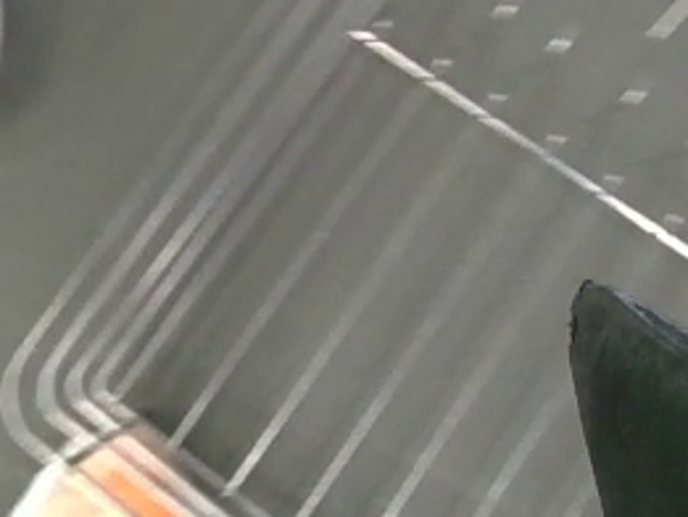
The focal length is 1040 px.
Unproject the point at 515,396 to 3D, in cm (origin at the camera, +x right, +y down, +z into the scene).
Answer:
(7.4, 5.9, 46.3)

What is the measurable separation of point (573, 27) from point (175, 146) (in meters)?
0.195

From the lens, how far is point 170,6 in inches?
18.85

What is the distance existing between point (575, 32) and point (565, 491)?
20.8cm

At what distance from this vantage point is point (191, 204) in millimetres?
468

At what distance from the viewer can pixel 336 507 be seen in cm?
45.2

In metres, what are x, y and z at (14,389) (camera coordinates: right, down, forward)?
(-0.145, 0.057, 0.454)

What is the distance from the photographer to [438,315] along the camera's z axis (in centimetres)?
46.6

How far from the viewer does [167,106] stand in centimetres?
47.3

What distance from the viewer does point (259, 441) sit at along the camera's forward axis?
0.452m

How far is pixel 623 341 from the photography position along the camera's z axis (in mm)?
132

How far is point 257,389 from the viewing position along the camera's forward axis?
1.502 ft

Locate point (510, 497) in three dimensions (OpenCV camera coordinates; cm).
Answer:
(7.0, 10.1, 45.7)

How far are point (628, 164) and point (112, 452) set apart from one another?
26.0cm

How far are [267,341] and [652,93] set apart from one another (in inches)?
8.32

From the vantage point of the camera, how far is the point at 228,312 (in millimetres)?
462

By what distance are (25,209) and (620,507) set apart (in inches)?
14.94

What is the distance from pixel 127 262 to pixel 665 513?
1.212 feet
